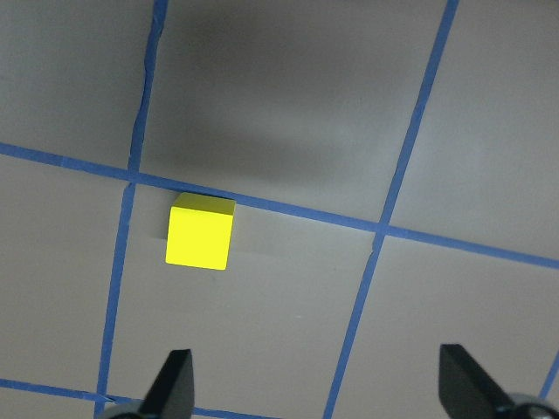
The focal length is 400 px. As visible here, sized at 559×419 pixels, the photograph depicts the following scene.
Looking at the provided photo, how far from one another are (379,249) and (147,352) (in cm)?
24.1

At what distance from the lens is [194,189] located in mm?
348

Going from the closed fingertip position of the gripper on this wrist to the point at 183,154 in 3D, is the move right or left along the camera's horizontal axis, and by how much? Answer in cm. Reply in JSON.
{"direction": "left", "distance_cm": 9.4}

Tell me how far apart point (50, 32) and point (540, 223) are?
44.0cm

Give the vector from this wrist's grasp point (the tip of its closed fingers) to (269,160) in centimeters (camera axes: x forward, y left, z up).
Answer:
(17.9, 2.4, 9.9)

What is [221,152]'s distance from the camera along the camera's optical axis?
1.101 ft

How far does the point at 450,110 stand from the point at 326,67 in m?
0.111

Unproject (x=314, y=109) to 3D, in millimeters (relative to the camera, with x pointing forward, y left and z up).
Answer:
(330, -25, 81)

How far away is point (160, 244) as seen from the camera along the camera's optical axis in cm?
35.1

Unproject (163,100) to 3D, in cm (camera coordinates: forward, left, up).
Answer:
(32.2, 9.5, 8.6)

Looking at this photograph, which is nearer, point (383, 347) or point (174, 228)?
point (174, 228)

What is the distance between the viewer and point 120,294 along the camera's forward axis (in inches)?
14.45

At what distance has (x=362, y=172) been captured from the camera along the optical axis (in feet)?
1.137

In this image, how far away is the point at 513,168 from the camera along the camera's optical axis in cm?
35.2

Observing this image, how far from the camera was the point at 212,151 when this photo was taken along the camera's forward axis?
1.099 feet

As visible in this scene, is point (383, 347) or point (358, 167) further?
point (383, 347)

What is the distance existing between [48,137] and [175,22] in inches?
5.34

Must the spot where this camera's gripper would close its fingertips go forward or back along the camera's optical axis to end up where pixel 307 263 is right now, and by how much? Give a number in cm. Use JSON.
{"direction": "forward", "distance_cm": 20.4}

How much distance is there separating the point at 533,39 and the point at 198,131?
0.281m

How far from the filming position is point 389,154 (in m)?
0.346

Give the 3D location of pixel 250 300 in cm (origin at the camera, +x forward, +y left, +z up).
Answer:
(37.1, 3.0, -8.5)

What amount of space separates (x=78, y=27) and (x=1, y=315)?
0.266 metres

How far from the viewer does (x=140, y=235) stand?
348 millimetres

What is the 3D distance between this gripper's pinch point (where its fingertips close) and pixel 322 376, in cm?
26.6

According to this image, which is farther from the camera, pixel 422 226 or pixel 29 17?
pixel 422 226
